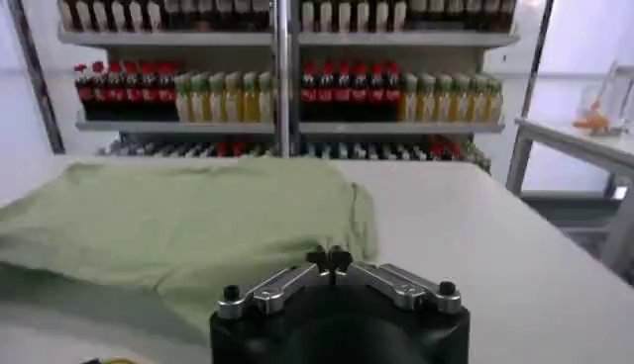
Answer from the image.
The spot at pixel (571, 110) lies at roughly 6.7 feet from the camera.
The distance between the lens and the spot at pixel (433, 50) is 5.3 feet.
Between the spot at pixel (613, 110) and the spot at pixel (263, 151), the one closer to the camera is the spot at pixel (613, 110).
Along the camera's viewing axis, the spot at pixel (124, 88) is 4.6 feet out.
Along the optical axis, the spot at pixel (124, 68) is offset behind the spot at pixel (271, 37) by 0.7 feet.
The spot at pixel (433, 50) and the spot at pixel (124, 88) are 4.7 feet apart.
